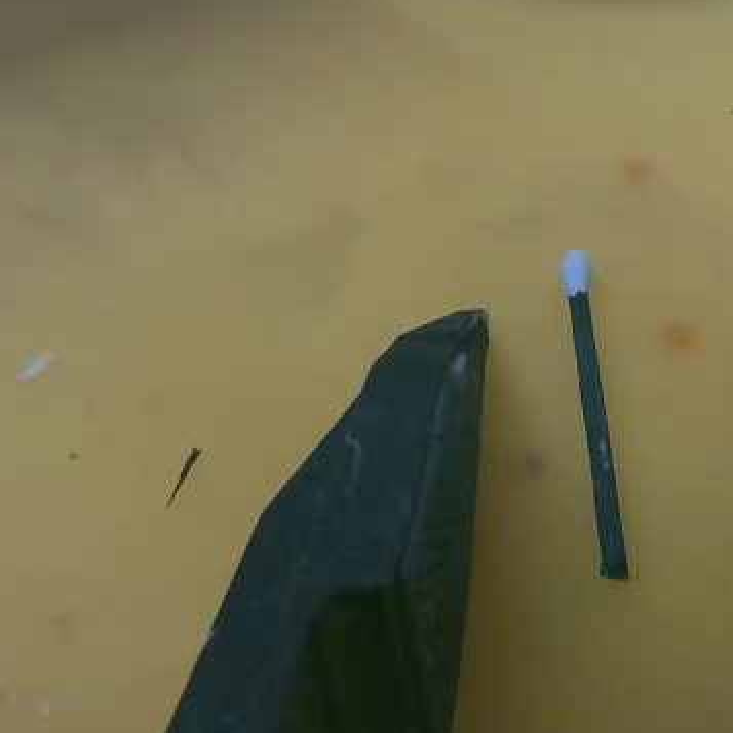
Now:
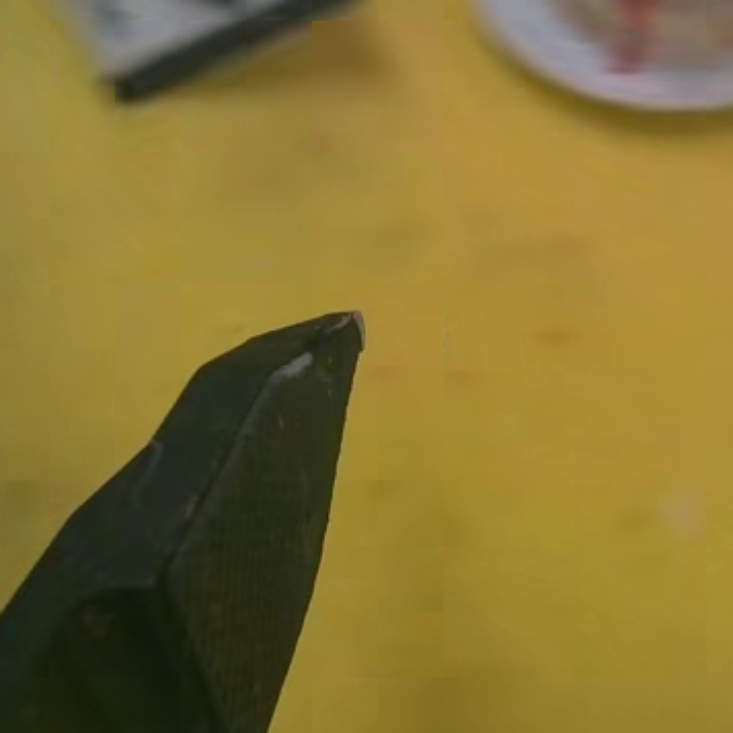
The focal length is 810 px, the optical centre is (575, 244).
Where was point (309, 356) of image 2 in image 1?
on the gripper
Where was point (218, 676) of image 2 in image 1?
on the gripper
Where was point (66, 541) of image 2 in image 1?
on the gripper
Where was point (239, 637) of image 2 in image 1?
on the gripper
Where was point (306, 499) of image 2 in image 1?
on the gripper
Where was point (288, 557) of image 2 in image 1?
on the gripper
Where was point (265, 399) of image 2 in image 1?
on the gripper
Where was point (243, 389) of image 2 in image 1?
on the gripper
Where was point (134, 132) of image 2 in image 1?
out of view
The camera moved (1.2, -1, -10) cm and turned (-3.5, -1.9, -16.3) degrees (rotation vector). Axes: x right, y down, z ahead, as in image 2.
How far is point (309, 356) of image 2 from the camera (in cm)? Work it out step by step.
In image 1: it moves with the camera, so can't triangulate
Depth: about 8.3 cm
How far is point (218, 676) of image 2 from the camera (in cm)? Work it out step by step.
In image 1: it moves with the camera, so can't triangulate
Depth: about 6.2 cm
